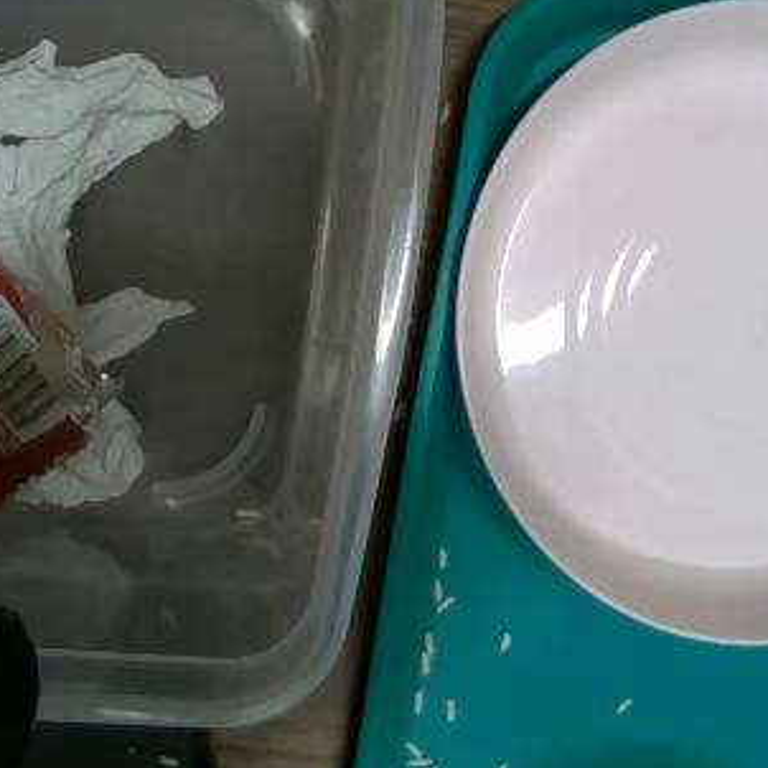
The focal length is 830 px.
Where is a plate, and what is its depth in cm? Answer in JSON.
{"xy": [754, 275], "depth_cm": 26.0}
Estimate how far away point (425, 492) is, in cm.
24.3
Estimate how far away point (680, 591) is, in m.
0.251
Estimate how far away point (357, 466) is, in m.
0.141
